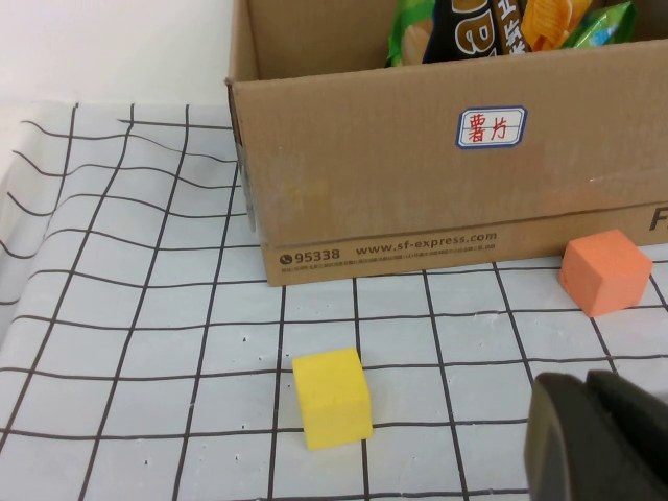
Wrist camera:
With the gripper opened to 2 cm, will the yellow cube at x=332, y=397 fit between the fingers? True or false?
False.
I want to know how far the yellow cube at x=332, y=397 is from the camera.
32.2 cm.
